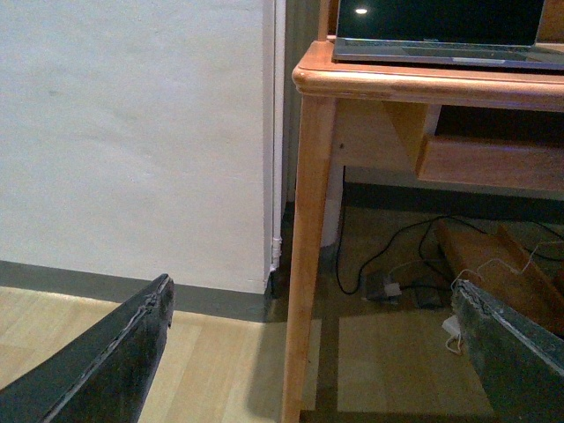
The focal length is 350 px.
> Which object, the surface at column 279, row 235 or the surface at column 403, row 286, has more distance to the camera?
The surface at column 403, row 286.
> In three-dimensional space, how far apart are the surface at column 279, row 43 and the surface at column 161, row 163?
36.7cm.
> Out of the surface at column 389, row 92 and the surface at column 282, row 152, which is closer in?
The surface at column 389, row 92.
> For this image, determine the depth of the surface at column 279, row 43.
70.5cm.
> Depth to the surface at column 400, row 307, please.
107.4cm.
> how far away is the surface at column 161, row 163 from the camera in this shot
80.4cm.
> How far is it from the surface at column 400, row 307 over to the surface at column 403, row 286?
9.6cm.
